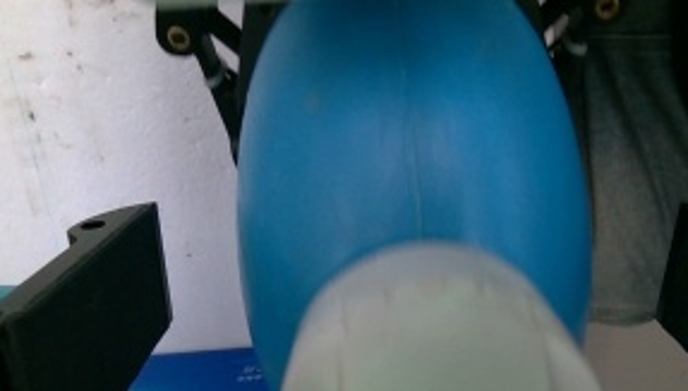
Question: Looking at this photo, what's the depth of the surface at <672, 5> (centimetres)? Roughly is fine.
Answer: 35 cm

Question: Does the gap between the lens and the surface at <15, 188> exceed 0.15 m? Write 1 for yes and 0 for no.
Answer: 1

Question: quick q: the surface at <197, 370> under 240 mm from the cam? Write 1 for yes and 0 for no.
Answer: 0

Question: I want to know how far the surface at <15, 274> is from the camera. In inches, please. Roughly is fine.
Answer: 12 in

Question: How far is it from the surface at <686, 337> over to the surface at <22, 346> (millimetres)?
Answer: 102 mm

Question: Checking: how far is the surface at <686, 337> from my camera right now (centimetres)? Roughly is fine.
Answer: 9 cm

